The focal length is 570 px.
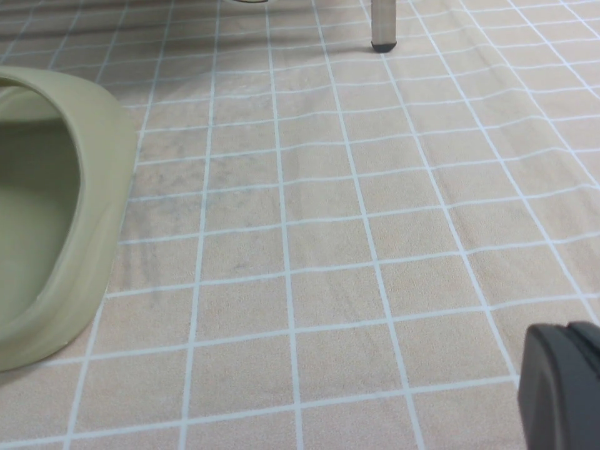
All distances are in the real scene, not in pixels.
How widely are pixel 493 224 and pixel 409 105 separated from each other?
139mm

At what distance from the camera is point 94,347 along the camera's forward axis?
27.9 cm

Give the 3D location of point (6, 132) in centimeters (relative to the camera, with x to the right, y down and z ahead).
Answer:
(-19.9, -6.3, 40.2)

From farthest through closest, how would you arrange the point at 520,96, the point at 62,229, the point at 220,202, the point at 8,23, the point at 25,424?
1. the point at 8,23
2. the point at 520,96
3. the point at 220,202
4. the point at 62,229
5. the point at 25,424

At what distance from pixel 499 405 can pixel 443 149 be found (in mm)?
190

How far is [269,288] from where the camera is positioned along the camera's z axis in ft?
0.97

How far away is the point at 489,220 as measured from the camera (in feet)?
1.05

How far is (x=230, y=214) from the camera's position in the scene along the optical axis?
34.5 centimetres

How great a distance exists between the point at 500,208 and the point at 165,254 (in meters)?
0.19

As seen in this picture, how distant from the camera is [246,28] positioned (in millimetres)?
546

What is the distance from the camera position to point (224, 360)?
26.6 centimetres

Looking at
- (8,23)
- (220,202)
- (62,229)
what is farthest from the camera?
(8,23)

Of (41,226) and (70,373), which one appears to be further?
(41,226)

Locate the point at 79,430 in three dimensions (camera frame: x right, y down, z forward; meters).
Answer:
(-0.093, 0.087, 0.247)

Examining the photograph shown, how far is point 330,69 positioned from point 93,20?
27.0 cm

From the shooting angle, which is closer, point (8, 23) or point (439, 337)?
point (439, 337)

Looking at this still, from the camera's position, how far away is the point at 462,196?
0.34m

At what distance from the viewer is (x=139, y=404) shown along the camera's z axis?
0.832ft

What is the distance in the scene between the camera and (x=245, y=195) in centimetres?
35.6

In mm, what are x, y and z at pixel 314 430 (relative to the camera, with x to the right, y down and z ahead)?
(6, 85, 235)

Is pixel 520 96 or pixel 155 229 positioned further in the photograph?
pixel 520 96

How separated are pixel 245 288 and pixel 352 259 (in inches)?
2.33

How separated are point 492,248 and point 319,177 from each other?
0.390ft
